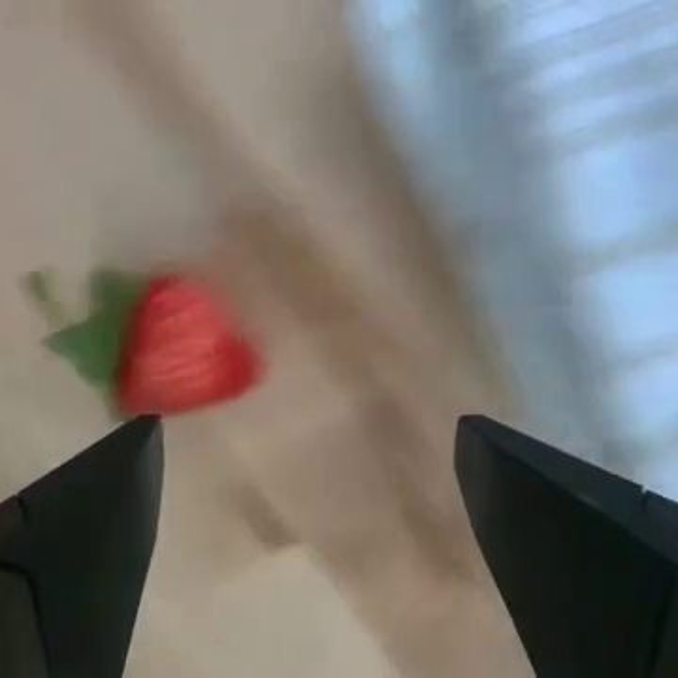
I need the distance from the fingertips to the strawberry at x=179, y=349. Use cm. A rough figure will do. 5
